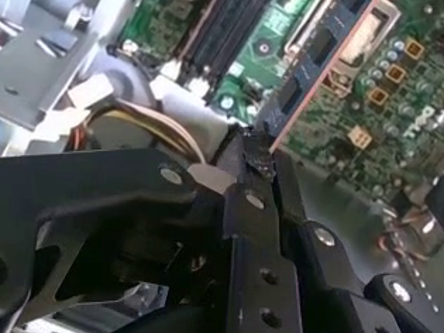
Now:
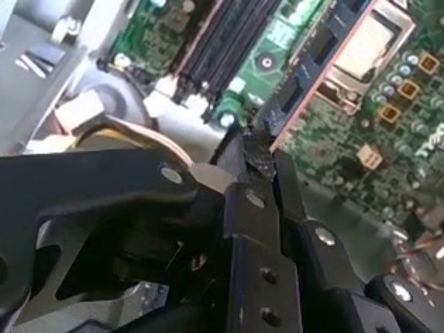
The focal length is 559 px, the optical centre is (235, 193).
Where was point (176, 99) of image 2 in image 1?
[180, 82]
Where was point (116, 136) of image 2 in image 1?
[123, 117]
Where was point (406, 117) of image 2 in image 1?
[394, 100]
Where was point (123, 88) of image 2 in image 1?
[130, 72]
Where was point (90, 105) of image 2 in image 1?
[100, 87]
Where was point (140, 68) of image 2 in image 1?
[146, 53]
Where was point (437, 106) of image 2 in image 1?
[423, 89]
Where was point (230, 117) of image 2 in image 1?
[229, 100]
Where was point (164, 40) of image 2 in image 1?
[168, 27]
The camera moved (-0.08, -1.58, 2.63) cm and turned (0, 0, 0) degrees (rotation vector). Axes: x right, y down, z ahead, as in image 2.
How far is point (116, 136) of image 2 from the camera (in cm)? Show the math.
In image 1: (123, 117)
Lens distortion: small
Without the rotation = (123, 117) rotated by (0, 0, 0) degrees = (123, 117)
Parallax in y = 117 - 136 = -19 px
Pixels from centre = 117 - 193 = -76 px
Depth = (focal length * move down - pixels from centre * move ahead) / parallax = (559 * (-1.58) - (-76) * 2.63) / (-19) = (-883.22 - (-199.88)) / (-19) = -683.34 / (-19) = 36.0 cm
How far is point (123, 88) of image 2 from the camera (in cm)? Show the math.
In image 1: (130, 72)
Lens distortion: small
Without the rotation = (130, 72) rotated by (0, 0, 0) degrees = (130, 72)
Parallax in y = 72 - 88 = -16 px
Pixels from centre = 72 - 193 = -121 px
Depth = (focal length * move down - pixels from centre * move ahead) / parallax = (559 * (-1.58) - (-121) * 2.63) / (-16) = (-883.22 - (-318.23)) / (-16) = -564.99 / (-16) = 35.3 cm
